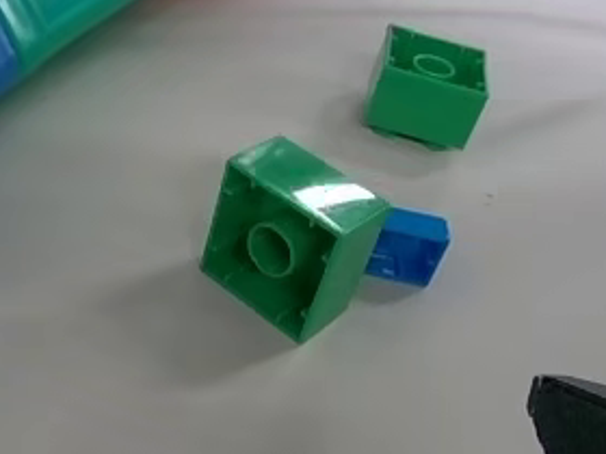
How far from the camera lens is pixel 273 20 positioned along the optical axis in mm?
319

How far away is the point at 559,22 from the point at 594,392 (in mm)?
302

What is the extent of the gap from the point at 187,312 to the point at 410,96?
109 mm

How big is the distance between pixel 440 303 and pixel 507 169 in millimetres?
73

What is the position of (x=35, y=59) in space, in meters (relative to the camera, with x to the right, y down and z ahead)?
(-0.064, -0.040, 0.205)

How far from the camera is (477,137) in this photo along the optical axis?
0.289m

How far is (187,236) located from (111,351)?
4.5cm

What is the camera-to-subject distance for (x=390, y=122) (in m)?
0.277

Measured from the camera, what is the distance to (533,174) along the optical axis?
0.918 ft

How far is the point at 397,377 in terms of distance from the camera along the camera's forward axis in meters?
0.199

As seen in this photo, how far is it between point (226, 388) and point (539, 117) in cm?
17.1

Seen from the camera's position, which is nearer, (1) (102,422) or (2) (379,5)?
(1) (102,422)

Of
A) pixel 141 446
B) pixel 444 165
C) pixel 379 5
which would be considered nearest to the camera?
pixel 141 446

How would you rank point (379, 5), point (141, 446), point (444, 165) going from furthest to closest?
point (379, 5) → point (444, 165) → point (141, 446)

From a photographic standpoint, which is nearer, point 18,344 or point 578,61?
point 18,344

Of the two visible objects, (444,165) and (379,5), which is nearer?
(444,165)

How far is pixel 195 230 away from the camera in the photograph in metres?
0.222

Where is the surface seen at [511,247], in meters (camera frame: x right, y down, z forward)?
(0.057, 0.006, 0.247)

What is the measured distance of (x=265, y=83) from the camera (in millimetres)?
286

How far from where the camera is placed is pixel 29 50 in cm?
20.1

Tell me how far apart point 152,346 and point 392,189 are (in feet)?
0.319

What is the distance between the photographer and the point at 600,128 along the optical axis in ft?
1.022

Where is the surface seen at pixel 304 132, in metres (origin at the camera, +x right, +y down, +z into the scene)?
(0.000, -0.028, 0.269)
